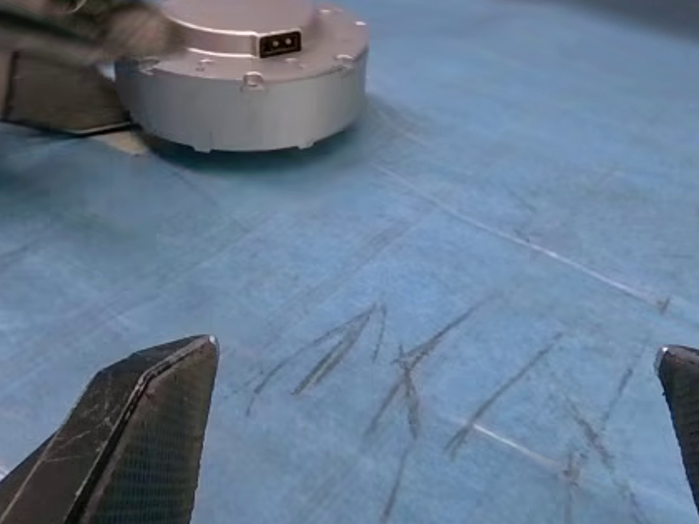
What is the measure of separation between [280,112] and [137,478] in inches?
6.49

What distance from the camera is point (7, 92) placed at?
0.226 metres

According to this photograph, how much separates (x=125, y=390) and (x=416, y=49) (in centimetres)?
27.9

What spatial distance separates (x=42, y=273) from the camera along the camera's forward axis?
0.183 meters

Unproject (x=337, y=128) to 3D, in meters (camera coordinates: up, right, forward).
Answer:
(0.047, -0.004, 0.235)

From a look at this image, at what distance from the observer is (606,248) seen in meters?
0.194

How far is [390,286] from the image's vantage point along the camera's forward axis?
17.9cm

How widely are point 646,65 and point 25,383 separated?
0.294 m

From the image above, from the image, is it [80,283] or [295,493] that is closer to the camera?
[295,493]

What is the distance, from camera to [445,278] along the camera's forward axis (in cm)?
18.2

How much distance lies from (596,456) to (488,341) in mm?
39

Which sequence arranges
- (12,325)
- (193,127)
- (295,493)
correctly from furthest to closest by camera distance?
(193,127) → (12,325) → (295,493)

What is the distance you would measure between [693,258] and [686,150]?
0.071 metres

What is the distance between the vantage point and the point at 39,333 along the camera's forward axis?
0.540ft

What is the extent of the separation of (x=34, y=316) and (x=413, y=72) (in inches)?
7.72

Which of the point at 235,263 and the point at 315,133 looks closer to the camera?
the point at 235,263

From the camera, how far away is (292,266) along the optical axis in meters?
0.185

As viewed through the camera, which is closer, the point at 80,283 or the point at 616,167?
the point at 80,283

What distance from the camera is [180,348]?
88 mm

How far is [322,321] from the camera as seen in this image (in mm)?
168

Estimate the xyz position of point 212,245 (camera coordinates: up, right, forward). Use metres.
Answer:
(0.005, -0.040, 0.193)

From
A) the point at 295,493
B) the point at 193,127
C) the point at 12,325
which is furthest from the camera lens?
the point at 193,127

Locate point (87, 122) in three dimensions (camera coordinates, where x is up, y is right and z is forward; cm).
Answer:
(5.0, -9.5, 24.0)
